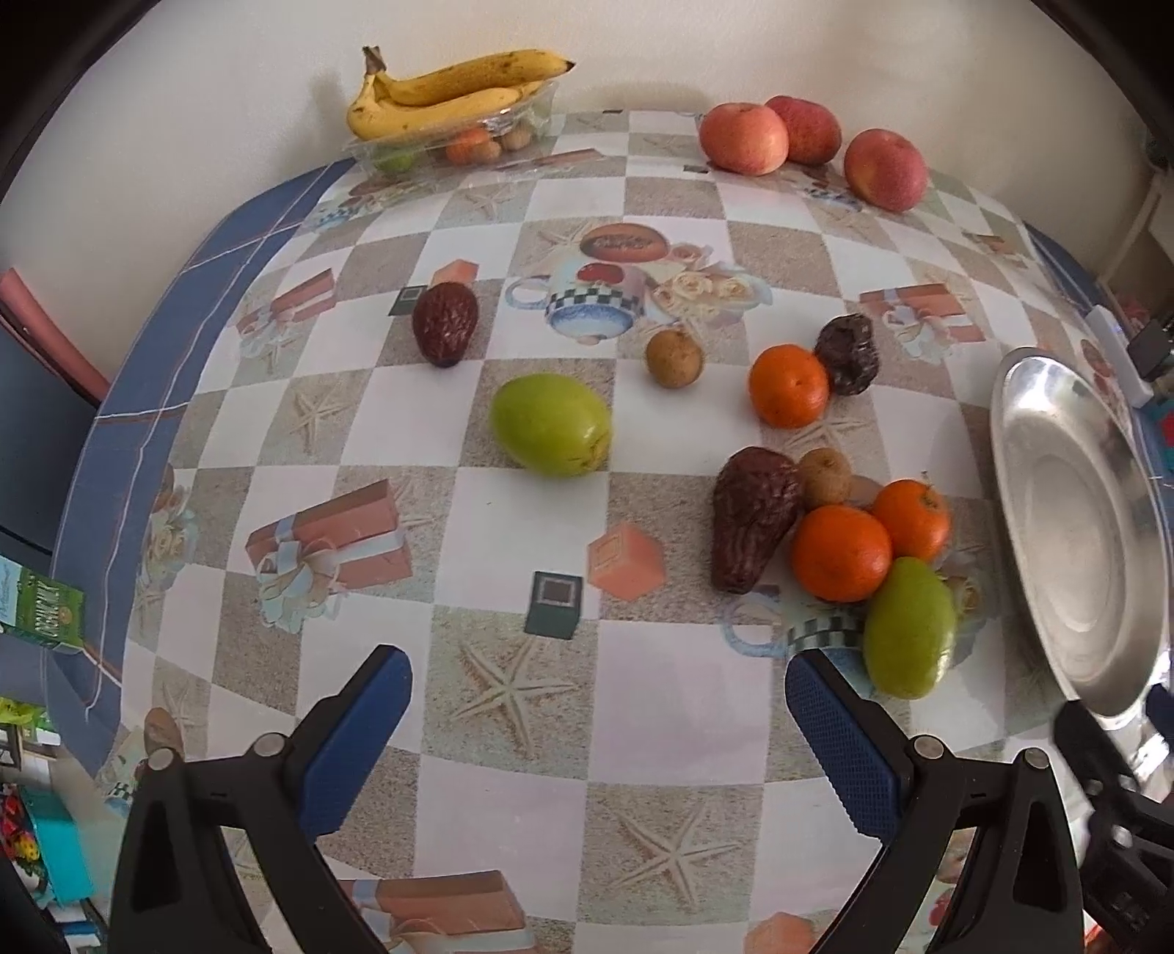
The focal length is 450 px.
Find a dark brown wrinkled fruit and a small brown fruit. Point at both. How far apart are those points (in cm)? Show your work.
Dark brown wrinkled fruit: at (756, 492), depth ≈ 15.3 cm
Small brown fruit: at (674, 359), depth ≈ 18.4 cm
Gap across the image ≈ 6.3 cm
Depth gap = 18.4 - 15.3 = 3.1 cm
Straight-line distance = √(gap across the image² + depth gap²) = √(6.3² + 3.1²) = 7.0 cm
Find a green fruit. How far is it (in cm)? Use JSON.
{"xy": [910, 621], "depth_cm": 12.8}
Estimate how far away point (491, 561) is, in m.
0.18
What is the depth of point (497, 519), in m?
0.18
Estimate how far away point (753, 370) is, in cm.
17.9
